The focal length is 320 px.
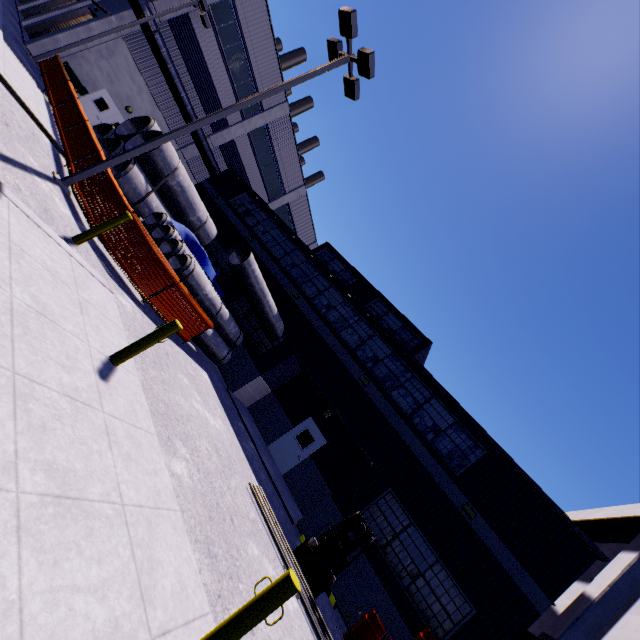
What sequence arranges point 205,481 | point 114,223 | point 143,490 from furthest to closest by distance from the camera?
1. point 114,223
2. point 205,481
3. point 143,490

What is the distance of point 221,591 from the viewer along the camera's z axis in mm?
4621

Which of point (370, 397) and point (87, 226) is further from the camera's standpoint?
point (370, 397)

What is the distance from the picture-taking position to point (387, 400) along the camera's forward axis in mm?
13539

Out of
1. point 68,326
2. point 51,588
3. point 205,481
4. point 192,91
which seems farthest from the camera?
point 192,91

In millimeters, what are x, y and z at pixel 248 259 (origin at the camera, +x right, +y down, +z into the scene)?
(-2681, -2269, 12000)

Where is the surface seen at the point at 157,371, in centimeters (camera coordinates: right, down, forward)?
(-378, 120, 745)

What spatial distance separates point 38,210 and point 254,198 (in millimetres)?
17952

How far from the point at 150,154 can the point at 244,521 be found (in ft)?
48.6

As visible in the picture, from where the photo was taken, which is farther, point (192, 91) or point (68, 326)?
point (192, 91)

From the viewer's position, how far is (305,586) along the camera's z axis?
25.4ft

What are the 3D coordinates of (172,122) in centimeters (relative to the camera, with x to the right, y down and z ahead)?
(-1115, -1493, 2419)

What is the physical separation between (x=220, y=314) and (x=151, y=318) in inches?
176

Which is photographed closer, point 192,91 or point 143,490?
point 143,490

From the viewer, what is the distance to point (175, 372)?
8.73m

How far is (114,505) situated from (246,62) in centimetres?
3016

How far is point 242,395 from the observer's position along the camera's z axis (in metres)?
15.5

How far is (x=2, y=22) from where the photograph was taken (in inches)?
575

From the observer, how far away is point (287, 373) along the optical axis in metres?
16.4

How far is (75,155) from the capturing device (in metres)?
10.8

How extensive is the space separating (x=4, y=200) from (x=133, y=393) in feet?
11.9

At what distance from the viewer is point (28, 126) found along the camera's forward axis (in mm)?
9273

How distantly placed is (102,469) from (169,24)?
27.8 meters
